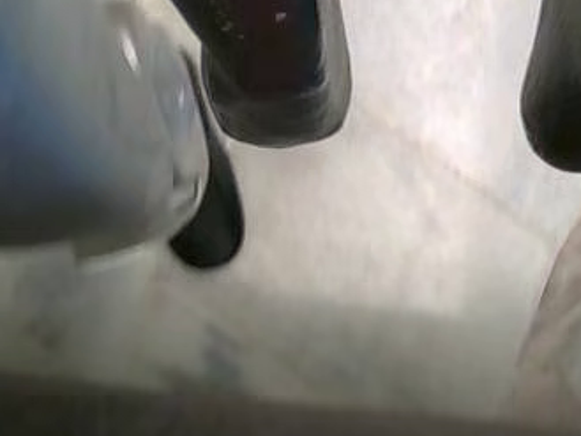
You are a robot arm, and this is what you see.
Point (45, 322) and point (558, 106): which of them is farther from the lens?
Point (45, 322).
Give the 3D distance separating point (108, 316) and point (426, 48).
~14.1 inches.
Quick one: depth of point (98, 316)?
~23.7 inches.
Quick sanity check: point (108, 316) more than 50 inches out from the camera? Answer yes or no.
No.
